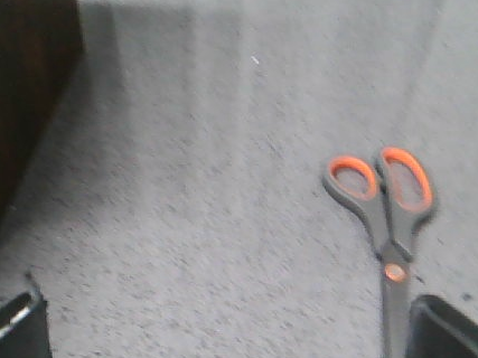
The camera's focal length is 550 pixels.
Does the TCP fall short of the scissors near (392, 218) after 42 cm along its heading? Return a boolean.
false

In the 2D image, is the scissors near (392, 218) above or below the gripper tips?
above

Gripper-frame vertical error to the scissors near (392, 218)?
down 8.1 cm

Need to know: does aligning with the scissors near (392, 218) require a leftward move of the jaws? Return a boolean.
false

